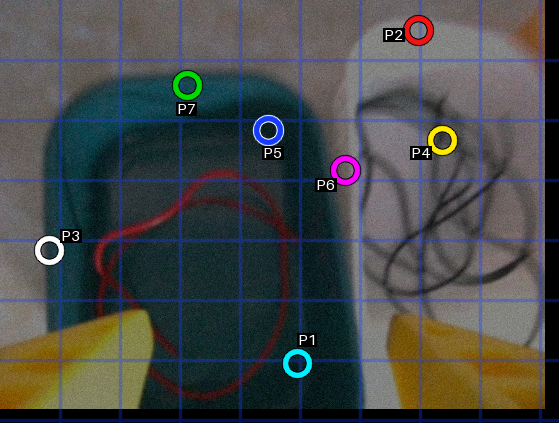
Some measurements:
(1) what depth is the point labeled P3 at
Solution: About 17.5cm.
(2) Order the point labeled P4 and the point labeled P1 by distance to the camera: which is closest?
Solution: The point labeled P1 is in front.
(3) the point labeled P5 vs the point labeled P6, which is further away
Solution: I think the point labeled P5.
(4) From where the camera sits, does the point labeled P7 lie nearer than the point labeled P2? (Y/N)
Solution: Y
